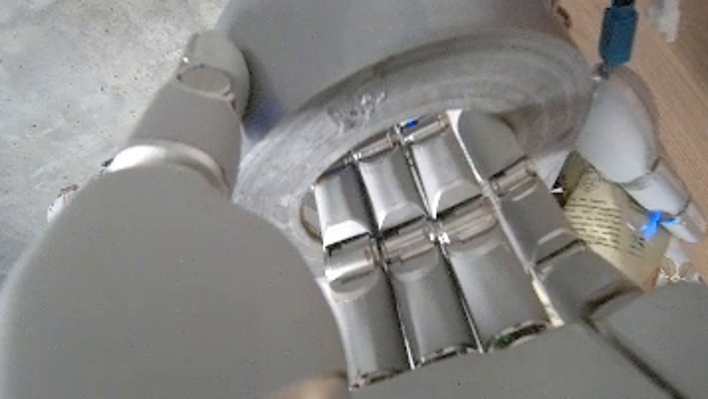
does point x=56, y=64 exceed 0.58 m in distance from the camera yes
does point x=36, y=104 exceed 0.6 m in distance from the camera yes
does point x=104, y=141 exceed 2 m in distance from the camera no
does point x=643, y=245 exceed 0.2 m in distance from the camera yes
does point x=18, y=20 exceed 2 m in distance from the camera no
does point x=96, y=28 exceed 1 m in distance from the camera no
